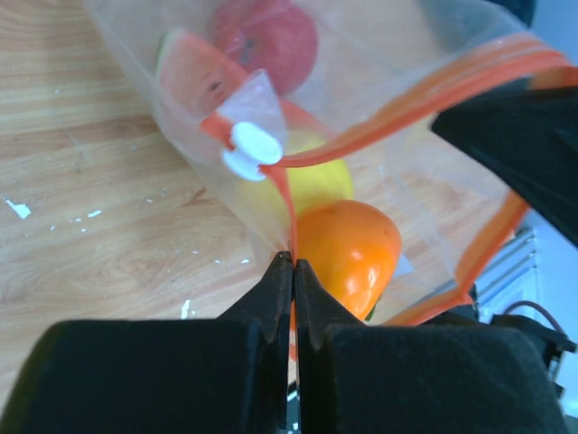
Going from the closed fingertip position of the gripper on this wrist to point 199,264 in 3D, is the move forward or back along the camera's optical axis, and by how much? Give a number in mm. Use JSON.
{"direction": "forward", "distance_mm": 142}

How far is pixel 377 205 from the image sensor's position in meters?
0.40

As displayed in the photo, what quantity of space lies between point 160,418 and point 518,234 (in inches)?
27.62

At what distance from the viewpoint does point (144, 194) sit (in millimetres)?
264

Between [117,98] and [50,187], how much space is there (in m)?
0.08

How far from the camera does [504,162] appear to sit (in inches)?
4.73

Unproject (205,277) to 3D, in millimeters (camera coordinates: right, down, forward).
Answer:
(-74, 48, 295)

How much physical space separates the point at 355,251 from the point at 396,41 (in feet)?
1.11

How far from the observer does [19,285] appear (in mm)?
225

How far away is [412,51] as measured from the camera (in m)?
0.42

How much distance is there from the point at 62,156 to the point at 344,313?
232mm

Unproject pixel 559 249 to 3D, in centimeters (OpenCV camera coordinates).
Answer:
(47.3, 5.2, 62.2)

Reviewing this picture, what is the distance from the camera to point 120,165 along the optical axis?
0.832 ft

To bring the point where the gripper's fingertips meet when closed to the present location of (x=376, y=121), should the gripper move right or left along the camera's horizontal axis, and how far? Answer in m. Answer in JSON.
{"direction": "right", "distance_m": 0.029}

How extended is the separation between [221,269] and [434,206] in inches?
11.83

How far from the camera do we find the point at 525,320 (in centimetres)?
36.9

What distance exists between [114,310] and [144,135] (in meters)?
0.13

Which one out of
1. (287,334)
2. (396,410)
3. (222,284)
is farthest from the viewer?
(222,284)

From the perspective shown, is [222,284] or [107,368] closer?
[107,368]

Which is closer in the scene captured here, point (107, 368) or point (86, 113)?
point (107, 368)

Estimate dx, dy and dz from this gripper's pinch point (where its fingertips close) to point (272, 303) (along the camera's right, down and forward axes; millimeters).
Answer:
(-5, 3, -56)

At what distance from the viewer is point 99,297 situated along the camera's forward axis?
25.2 centimetres

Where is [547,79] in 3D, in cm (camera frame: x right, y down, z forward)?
(7.4, -4.1, 10.2)

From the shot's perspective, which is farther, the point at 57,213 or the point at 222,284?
the point at 222,284

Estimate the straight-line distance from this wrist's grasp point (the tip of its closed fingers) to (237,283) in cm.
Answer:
17.4

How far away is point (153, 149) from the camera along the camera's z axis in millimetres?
265

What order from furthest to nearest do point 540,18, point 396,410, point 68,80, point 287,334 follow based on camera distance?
1. point 540,18
2. point 68,80
3. point 287,334
4. point 396,410
